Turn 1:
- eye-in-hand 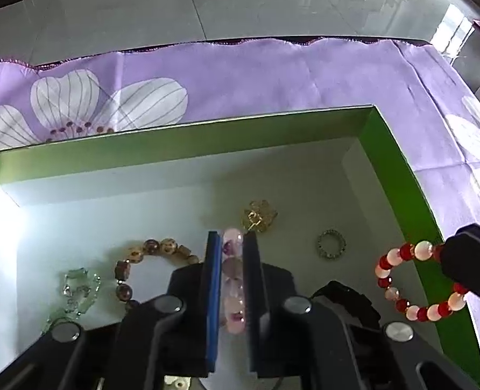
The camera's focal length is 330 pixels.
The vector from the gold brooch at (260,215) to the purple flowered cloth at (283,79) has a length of 0.16 m.
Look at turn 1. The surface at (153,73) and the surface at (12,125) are 0.15 m apart.
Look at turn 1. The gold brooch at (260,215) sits 0.23 m from the camera.
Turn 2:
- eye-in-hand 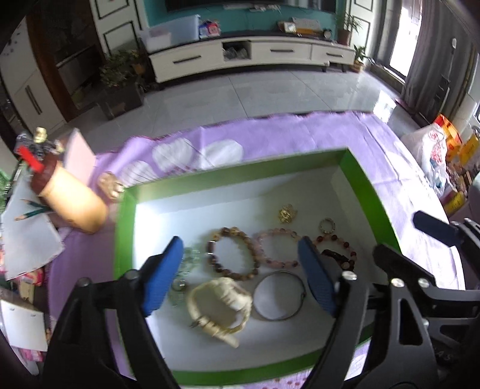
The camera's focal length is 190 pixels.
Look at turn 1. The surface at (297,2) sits 1.21 m from the camera.
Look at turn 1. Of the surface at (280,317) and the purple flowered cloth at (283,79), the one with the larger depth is the purple flowered cloth at (283,79).
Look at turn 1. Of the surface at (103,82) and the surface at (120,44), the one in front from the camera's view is the surface at (103,82).
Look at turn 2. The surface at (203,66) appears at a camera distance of 1.28 m.
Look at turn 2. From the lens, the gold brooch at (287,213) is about 0.22 m away.
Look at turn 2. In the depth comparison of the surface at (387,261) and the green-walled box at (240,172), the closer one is the surface at (387,261).
